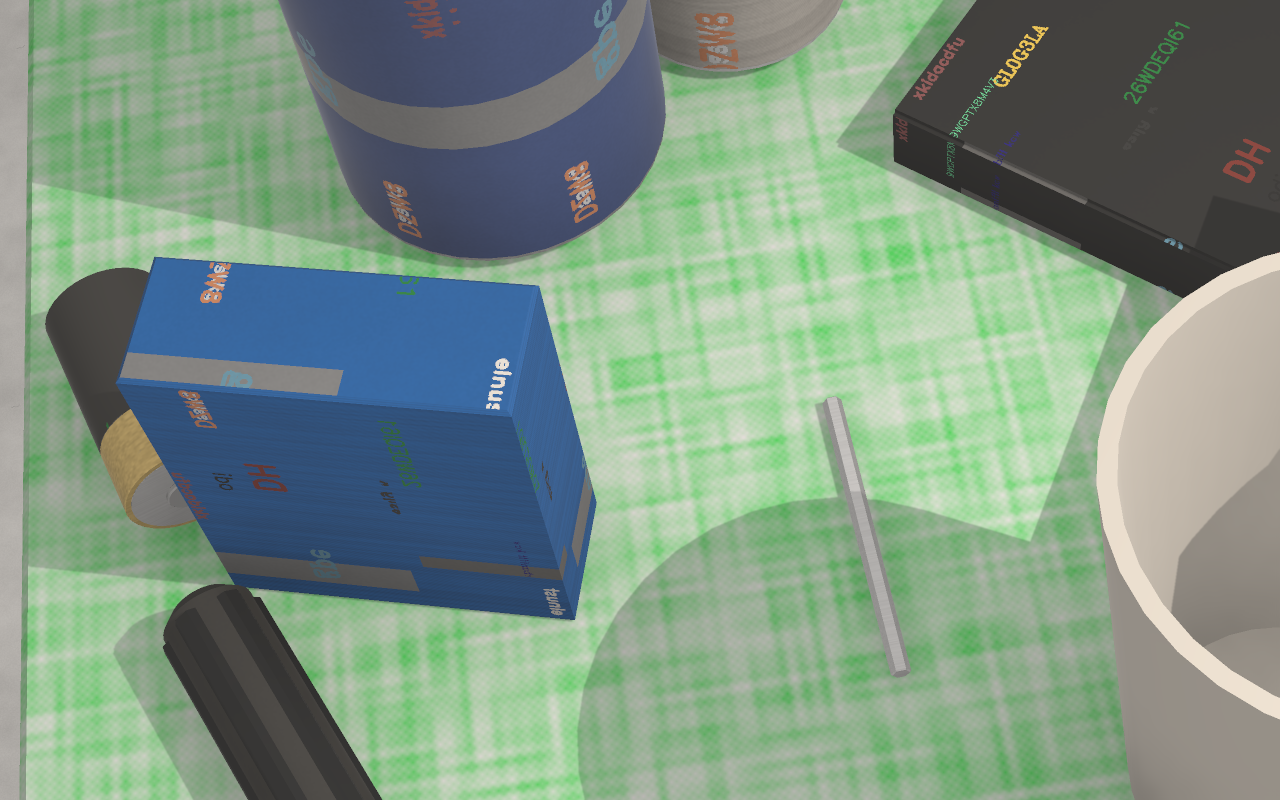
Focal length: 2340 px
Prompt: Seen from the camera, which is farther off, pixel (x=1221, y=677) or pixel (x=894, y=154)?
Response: pixel (x=894, y=154)

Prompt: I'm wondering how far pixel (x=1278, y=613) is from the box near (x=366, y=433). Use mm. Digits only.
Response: 173

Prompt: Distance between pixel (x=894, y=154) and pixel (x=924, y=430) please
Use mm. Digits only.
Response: 67

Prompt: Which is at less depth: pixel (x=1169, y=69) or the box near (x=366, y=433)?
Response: box near (x=366, y=433)

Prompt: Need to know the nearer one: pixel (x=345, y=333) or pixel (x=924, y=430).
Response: pixel (x=345, y=333)

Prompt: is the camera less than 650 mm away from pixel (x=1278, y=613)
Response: Yes.

